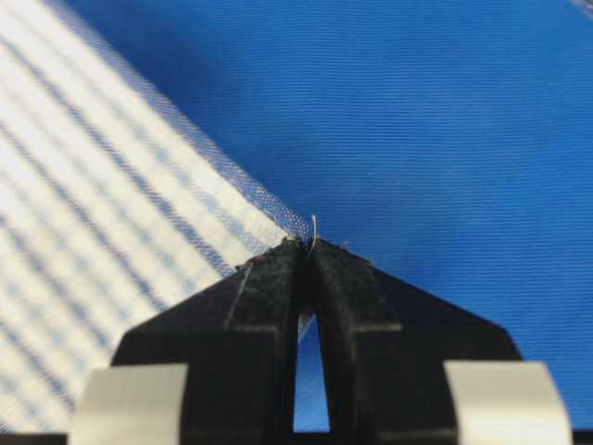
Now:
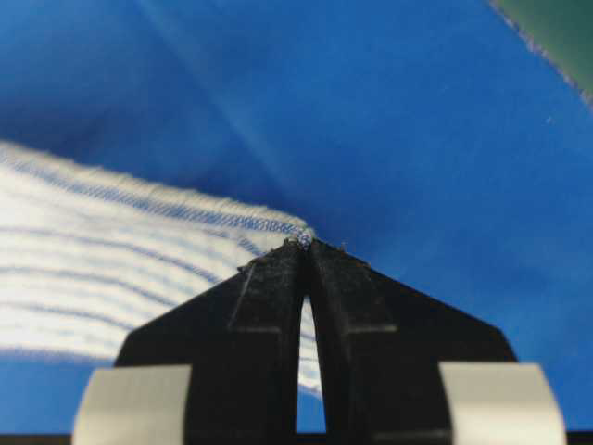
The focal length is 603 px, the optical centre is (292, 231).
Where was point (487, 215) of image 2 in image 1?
[363, 64]
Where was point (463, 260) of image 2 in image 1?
[335, 122]
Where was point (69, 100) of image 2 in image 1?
out of view
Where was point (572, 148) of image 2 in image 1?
out of view
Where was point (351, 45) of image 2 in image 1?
out of view
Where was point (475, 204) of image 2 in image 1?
[347, 51]
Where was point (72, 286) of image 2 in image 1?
out of view
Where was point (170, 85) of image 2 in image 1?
out of view
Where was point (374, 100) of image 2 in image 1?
out of view
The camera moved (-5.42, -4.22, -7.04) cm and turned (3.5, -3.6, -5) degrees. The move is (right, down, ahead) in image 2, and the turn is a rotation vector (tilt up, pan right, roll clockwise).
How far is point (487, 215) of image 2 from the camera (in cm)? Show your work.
Match in image 1: (363, 64)
Lens distortion: small
Corrected for the turn = (363, 64) rotated by (-3.5, 3.6, 5) degrees = (413, 110)
Parallax in y = 110 − 215 = -105 px
Pixels from centre = 110 − 231 = -121 px
Depth = (focal length × move down − pixels from centre × move ahead) / parallax = (603 × (-4.22) − (-121) × (-7.04)) / (-105) = (-2544.66 − 851.84) / (-105) = -3396.5 / (-105) = 32.3 cm
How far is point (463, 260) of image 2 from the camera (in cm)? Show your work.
Match in image 1: (335, 122)
Lens distortion: small
Corrected for the turn = (335, 122) rotated by (-3.5, 3.6, 5) degrees = (380, 165)
Parallax in y = 165 − 260 = -95 px
Pixels from centre = 165 − 231 = -66 px
Depth = (focal length × move down − pixels from centre × move ahead) / parallax = (603 × (-4.22) − (-66) × (-7.04)) / (-95) = (-2544.66 − 464.64) / (-95) = -3009.3 / (-95) = 31.7 cm
